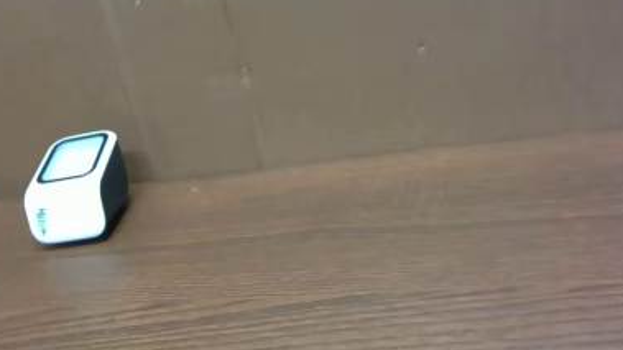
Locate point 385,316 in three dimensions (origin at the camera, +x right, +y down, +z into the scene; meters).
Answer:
(0.051, 0.101, 0.385)

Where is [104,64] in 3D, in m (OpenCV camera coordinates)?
(-0.254, -0.135, 0.629)

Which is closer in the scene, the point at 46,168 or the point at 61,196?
the point at 61,196

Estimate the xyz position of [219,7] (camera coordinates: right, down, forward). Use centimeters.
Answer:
(-10.4, -18.5, 58.9)

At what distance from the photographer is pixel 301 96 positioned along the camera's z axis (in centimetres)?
62.5

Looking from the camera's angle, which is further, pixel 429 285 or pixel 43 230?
pixel 43 230

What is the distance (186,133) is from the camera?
25.90 inches

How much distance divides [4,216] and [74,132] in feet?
0.49

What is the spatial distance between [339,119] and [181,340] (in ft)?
1.10

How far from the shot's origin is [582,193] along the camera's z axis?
0.50 meters

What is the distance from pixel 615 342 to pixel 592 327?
0.02m

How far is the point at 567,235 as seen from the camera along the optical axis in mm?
444

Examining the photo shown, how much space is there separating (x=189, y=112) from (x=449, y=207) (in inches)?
12.78

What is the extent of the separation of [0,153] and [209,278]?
1.451 feet

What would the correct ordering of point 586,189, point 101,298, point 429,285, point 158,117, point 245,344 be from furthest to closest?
point 158,117
point 586,189
point 101,298
point 429,285
point 245,344

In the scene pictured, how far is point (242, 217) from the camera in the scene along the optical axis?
21.82 inches

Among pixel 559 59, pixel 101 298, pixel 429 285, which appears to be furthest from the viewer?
pixel 559 59

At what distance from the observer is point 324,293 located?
1.375 feet

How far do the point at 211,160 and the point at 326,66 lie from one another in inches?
7.32

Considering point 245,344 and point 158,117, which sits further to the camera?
point 158,117

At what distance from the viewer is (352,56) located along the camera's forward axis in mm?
601

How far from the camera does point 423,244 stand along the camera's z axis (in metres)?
0.46

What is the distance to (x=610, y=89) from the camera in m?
0.59
